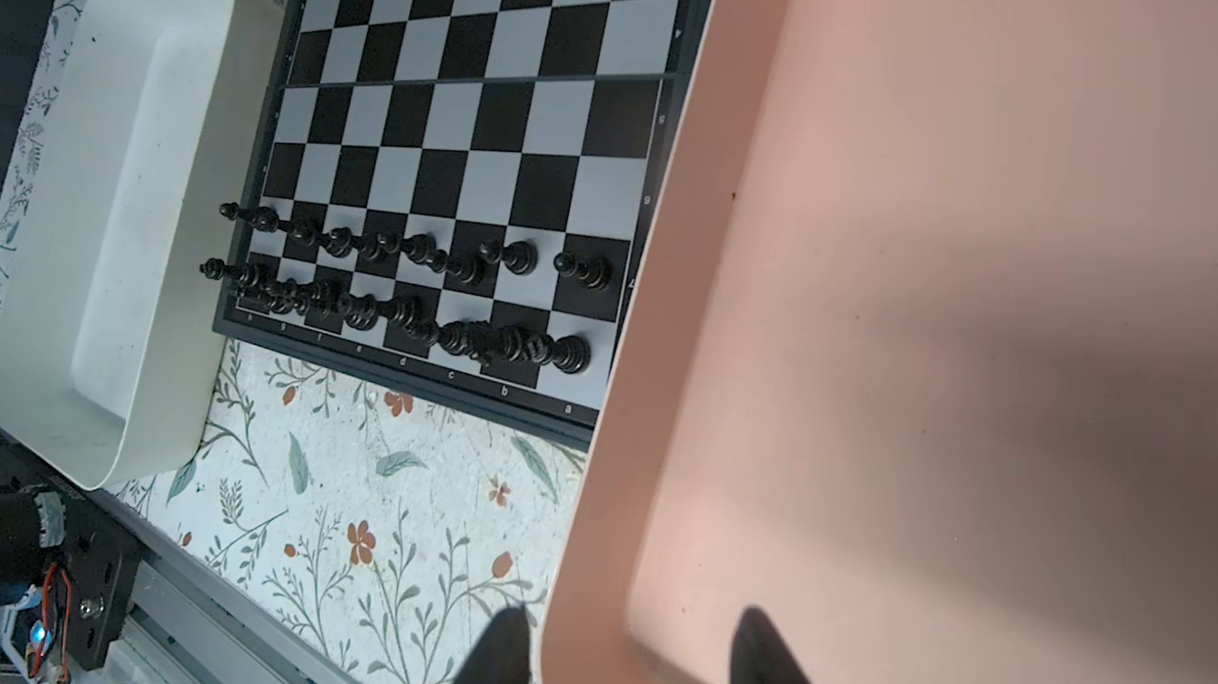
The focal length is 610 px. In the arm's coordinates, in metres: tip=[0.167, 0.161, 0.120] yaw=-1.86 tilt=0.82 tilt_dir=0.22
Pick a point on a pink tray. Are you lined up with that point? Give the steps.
Pink tray: at (1069, 397)
Spot straight below the gripper: (789, 541)
Offset right in the picture ≈ 0.077 m
Offset up in the picture ≈ 0.037 m
Picture right, in the arm's axes = (cos(yaw), sin(yaw)) = (cos(-1.86), sin(-1.86)) = (-0.285, -0.958)
Picture up, in the arm's axes = (-sin(yaw), cos(yaw)) = (0.958, -0.285)
Move = offset right · picture right + offset up · picture up = 0.077 · (-0.285, -0.958) + 0.037 · (0.958, -0.285) = (0.014, -0.084) m
Target = tip + move = (0.167, 0.161) + (0.014, -0.084) = (0.181, 0.077) m
Length of the move = √(0.014² + (-0.084)²) = 0.085 m
Lined up (within 0.02 m)? 0.085 ≥ 0.02, so no
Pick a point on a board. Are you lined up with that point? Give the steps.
Board: at (477, 85)
Spot straight below the gripper: (789, 541)
Offset right in the picture ≈ -0.112 m
Offset up in the picture ≈ 0.164 m
Picture right, in the arm's axes = (cos(yaw), sin(yaw)) = (cos(-1.86), sin(-1.86)) = (-0.285, -0.958)
Picture up, in the arm's axes = (-sin(yaw), cos(yaw)) = (0.958, -0.285)
Move = offset right · picture right + offset up · picture up = -0.112 · (-0.285, -0.958) + 0.164 · (0.958, -0.285) = (0.189, 0.061) m
Target = tip + move = (0.167, 0.161) + (0.189, 0.061) = (0.356, 0.222) m
Length of the move = √(0.189² + 0.061²) = 0.199 m
Lined up (within 0.02 m)? 0.199 ≥ 0.02, so no
